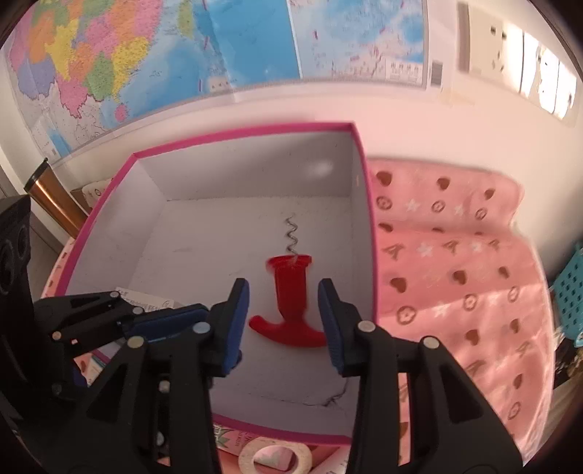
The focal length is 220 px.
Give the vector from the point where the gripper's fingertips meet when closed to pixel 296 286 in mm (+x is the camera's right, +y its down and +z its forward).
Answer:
(11, 14, 63)

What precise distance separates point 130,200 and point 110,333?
21.9 cm

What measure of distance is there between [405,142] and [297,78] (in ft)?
0.464

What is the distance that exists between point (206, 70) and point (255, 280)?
23.8 cm

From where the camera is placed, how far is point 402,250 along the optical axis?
22.5cm

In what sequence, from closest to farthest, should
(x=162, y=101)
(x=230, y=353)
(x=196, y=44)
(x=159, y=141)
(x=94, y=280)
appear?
(x=230, y=353) → (x=196, y=44) → (x=94, y=280) → (x=162, y=101) → (x=159, y=141)

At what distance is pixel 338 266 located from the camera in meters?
0.219

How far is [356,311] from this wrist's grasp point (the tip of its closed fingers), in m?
0.052

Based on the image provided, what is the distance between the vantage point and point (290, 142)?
0.719ft

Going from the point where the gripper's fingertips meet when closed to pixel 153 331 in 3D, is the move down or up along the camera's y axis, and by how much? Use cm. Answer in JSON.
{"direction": "down", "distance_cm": 2.7}

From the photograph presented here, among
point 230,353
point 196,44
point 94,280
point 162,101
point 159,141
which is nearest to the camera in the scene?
point 230,353

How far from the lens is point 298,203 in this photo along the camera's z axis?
280 mm

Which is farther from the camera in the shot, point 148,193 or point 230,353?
point 148,193

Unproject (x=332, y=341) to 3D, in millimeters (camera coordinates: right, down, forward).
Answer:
(19, 44, 79)

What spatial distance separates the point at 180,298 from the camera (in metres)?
0.231

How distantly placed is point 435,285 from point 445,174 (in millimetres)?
130

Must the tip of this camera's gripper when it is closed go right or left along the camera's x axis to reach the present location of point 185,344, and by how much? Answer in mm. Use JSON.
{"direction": "left", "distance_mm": 35}

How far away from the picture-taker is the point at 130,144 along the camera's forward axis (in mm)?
294

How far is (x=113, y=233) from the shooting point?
231mm

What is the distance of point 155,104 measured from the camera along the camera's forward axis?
0.232 meters

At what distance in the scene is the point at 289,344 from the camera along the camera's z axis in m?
0.182

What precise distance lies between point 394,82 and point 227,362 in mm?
254

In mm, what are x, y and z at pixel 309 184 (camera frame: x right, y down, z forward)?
(33, -53, 265)

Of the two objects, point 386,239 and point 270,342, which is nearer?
point 270,342

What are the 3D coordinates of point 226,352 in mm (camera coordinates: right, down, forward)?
(-20, 43, 68)

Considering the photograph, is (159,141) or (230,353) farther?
(159,141)

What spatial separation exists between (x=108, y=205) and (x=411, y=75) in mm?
376
